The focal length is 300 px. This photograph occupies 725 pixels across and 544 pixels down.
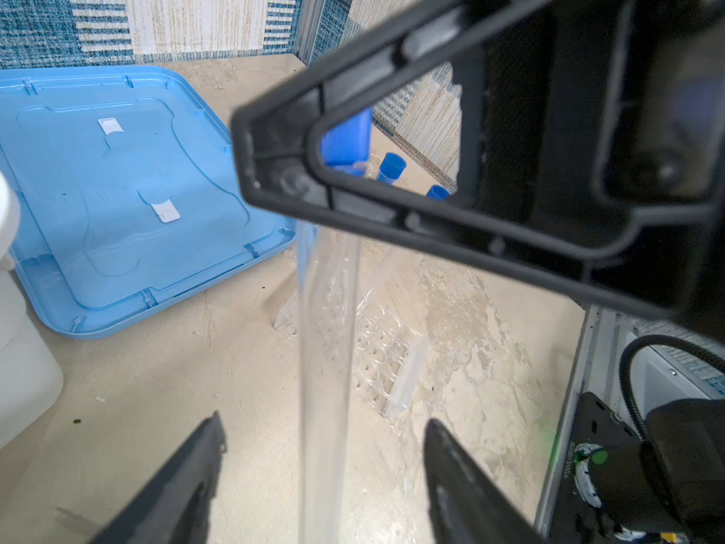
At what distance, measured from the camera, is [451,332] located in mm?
383

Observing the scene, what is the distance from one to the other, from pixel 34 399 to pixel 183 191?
0.721 ft

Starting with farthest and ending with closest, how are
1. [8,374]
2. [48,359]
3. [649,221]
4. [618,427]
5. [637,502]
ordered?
[618,427] > [637,502] > [48,359] > [8,374] > [649,221]

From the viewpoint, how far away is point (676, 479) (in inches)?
10.10

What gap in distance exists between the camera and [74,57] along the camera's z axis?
0.37 meters

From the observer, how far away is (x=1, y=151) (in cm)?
24.9

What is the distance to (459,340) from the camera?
38.1 cm

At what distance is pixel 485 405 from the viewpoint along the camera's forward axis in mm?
348

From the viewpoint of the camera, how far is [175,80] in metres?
0.40

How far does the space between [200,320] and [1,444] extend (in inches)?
5.38

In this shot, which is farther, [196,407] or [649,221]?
[196,407]

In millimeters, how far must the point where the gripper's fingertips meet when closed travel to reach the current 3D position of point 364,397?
205

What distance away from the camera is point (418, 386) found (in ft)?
1.06

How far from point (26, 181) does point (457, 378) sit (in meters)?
0.47

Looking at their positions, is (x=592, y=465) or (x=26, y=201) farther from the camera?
(x=592, y=465)

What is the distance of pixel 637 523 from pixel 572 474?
4.9cm

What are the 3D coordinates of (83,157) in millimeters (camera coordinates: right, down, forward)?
(-296, -114, 283)

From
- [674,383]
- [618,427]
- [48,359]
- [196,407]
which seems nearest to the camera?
[48,359]

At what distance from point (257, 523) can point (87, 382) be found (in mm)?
155

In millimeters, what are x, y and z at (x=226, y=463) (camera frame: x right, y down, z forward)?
(-101, 131, 216)

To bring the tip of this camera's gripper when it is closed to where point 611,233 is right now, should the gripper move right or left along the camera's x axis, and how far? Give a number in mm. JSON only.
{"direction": "right", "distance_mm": 54}

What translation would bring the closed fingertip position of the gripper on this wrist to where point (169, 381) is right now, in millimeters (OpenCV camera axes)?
(-140, 33, 131)

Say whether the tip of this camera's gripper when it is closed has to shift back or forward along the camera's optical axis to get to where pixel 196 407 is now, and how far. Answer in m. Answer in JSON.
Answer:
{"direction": "forward", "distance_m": 0.130}

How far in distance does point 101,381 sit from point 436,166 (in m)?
0.60

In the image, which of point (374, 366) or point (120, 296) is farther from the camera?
point (374, 366)

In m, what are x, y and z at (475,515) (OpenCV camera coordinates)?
(0.023, 0.047, 0.068)

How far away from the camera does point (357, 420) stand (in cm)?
27.6
